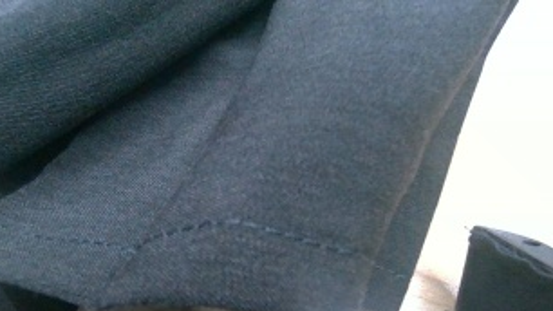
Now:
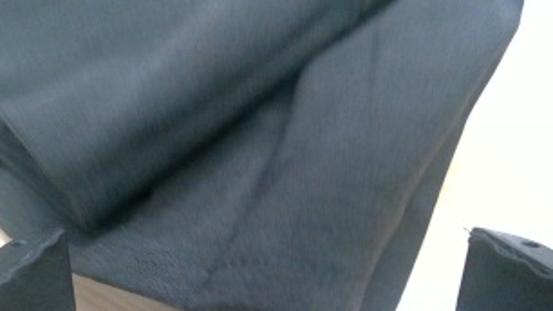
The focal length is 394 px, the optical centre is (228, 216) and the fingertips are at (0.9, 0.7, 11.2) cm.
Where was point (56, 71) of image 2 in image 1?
out of view
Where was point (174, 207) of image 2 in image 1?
[101, 162]
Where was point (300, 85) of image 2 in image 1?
[277, 8]
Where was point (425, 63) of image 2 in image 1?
out of view
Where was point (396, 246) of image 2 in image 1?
[402, 219]
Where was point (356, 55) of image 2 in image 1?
out of view
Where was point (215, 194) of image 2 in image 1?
[158, 144]
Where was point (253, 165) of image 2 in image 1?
[212, 106]
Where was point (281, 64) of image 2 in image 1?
out of view
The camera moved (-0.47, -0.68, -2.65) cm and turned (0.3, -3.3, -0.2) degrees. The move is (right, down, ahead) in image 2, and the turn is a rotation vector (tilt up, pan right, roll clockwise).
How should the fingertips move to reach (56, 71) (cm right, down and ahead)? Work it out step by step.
Match in image 1: out of view, so can't triangulate
Estimated depth ~ 14.2 cm
Right of the camera = (x - centre x) * depth / focal length = (56 - 228) * 14.2 / 394 = -6.2 cm
Down from the camera = (y - centre y) * depth / focal length = (71 - 216) * 14.2 / 394 = -5.2 cm
Offset = (right, down, depth) - fingertips = (-6.2, -5.2, 14.2) - (0.9, 0.7, 11.2) = (-7.1, -5.9, 3.0) cm
Between the fingers? no
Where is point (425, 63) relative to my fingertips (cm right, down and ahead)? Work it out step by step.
Match in image 1: out of view, so can't triangulate
Estimated depth ~ 11.4 cm
Right of the camera = (x - centre x) * depth / focal length = (425 - 228) * 11.4 / 394 = 5.7 cm
Down from the camera = (y - centre y) * depth / focal length = (63 - 216) * 11.4 / 394 = -4.4 cm
Offset = (right, down, depth) - fingertips = (5.7, -4.4, 11.4) - (0.9, 0.7, 11.2) = (4.8, -5.1, 0.2) cm
Between the fingers? no
